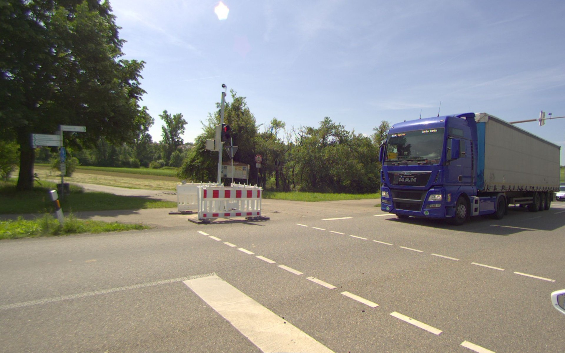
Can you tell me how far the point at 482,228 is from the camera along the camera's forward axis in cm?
940

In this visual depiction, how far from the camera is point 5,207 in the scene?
9843 mm

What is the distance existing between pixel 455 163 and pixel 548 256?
14.3 ft

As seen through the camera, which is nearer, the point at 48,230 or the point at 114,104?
the point at 48,230

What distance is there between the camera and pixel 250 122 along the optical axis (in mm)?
20957

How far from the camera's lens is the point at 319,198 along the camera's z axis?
1813cm

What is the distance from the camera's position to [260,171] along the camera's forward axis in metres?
23.0

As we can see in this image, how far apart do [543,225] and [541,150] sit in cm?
922

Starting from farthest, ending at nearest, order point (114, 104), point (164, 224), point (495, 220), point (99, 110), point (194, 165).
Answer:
point (194, 165) → point (114, 104) → point (99, 110) → point (495, 220) → point (164, 224)

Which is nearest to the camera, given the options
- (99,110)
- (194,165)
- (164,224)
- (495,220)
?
(164,224)

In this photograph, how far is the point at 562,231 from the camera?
30.2 feet

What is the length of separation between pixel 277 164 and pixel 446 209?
695 inches

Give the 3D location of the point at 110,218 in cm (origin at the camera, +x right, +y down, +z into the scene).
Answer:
(-545, 121, 907)

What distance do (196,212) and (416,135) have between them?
8.71 metres

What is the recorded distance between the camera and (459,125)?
33.6ft

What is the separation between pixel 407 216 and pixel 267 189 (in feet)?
43.8

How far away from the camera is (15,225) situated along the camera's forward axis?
7.00 meters

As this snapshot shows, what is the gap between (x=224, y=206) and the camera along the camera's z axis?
42.4 ft

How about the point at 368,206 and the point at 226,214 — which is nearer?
the point at 226,214

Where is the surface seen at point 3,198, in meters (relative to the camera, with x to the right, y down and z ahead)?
(-12.65, 0.87, 13.05)

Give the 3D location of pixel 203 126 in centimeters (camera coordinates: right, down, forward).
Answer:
(-614, -377, 2192)

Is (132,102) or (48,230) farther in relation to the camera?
(132,102)

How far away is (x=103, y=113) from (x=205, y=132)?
6.77 m
